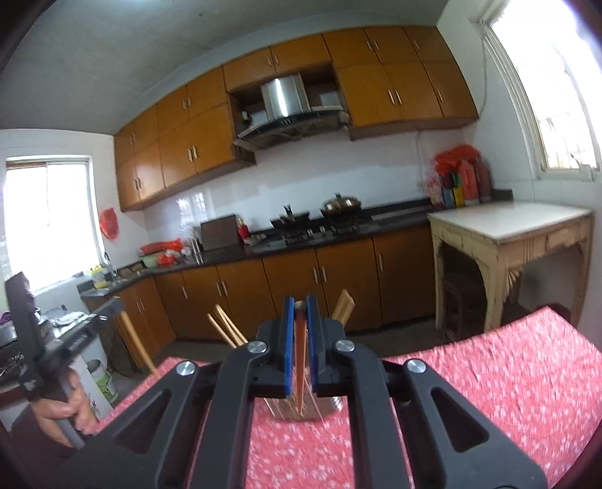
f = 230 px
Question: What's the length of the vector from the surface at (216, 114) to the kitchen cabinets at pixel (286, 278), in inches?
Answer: 57.2in

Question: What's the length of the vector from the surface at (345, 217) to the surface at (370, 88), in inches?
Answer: 40.3in

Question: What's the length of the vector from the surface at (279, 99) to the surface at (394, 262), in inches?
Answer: 58.5in

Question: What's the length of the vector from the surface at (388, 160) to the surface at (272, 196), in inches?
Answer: 42.6in

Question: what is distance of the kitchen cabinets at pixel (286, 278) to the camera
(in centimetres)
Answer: 157.5cm

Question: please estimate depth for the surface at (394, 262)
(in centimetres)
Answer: 141.8cm

